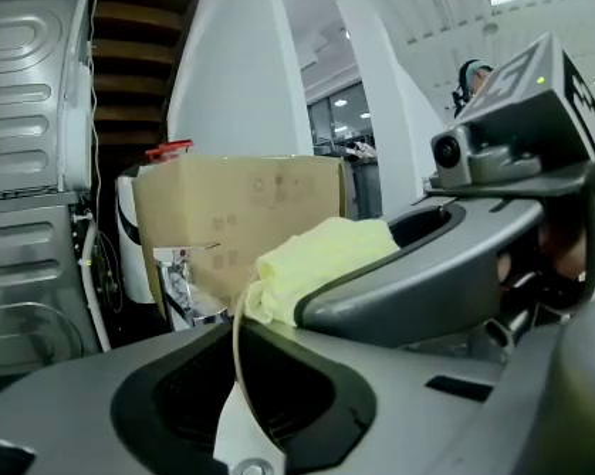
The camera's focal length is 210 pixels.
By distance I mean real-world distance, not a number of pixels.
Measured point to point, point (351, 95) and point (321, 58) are 1125 mm apart.
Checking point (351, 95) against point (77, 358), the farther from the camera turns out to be point (351, 95).
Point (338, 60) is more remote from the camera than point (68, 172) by 3631 mm.
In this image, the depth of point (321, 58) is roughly 4139 mm.
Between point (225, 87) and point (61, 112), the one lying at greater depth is point (225, 87).
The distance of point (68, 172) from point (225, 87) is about 1029 mm.
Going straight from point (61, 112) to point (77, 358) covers 659 mm.
